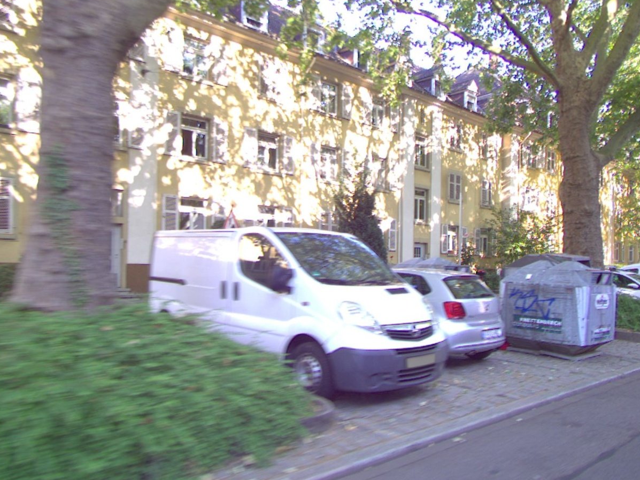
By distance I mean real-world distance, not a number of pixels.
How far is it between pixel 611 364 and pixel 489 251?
85.3 feet

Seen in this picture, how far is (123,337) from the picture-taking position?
15.0ft

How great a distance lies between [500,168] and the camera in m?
34.5

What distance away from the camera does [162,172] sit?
18.4 metres

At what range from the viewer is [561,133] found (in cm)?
1431

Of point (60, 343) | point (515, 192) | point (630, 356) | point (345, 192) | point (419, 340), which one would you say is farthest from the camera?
point (515, 192)

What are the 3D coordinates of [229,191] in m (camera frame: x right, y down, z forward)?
(-3.50, -1.80, 20.29)

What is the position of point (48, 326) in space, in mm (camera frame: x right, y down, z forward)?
(-2140, 654, 4042)

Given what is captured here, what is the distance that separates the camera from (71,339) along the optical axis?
162 inches

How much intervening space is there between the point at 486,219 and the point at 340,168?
12.9m

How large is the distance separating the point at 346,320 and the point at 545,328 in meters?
5.27

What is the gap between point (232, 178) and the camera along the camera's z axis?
2045 centimetres

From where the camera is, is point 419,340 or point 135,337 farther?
point 419,340

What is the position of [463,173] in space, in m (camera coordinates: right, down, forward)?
(8.26, -3.69, 31.59)

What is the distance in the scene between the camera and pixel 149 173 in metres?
17.9

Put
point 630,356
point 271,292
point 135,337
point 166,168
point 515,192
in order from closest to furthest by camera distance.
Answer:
point 135,337 < point 271,292 < point 630,356 < point 166,168 < point 515,192

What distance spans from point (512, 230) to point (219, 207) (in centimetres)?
1699

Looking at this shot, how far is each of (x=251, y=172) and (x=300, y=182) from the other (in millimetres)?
2558

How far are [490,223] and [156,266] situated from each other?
28.5 metres

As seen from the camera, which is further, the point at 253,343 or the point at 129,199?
the point at 129,199

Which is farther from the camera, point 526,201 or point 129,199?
point 526,201

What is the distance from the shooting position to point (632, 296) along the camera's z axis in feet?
42.6

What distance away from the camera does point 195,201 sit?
20.7 m
